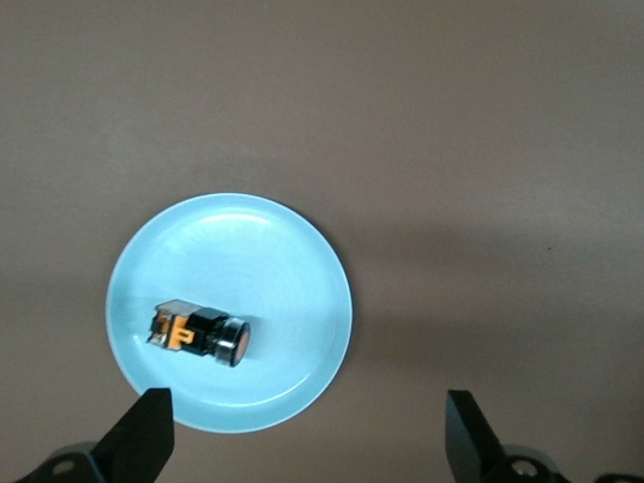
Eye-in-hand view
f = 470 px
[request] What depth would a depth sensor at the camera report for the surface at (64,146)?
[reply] 0.364 m
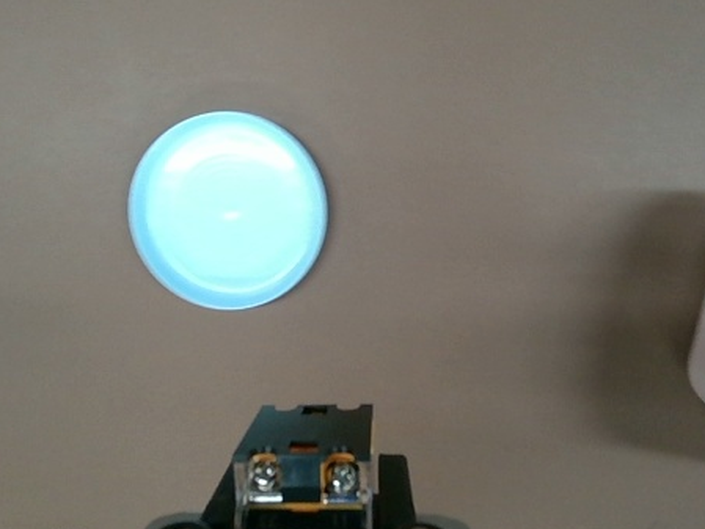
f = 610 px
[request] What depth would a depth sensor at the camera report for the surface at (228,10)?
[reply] 0.568 m
